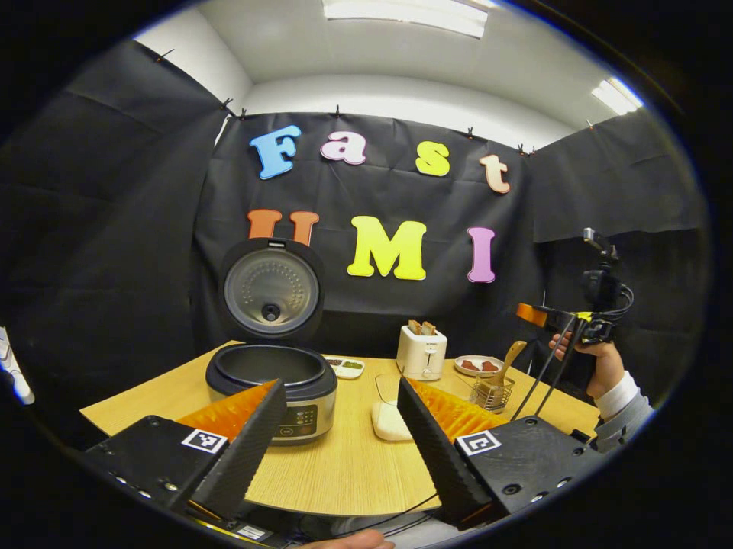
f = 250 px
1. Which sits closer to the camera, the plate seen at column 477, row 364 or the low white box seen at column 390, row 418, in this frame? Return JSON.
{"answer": "low white box"}
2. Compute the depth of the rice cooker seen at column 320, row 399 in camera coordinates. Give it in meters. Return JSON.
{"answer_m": 0.311}
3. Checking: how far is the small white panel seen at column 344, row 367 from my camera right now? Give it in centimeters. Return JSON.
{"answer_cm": 72.6}
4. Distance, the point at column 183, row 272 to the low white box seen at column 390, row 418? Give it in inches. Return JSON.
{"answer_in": 39.2}
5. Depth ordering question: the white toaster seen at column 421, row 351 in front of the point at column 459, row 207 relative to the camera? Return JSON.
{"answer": true}
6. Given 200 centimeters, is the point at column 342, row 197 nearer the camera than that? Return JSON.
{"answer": true}
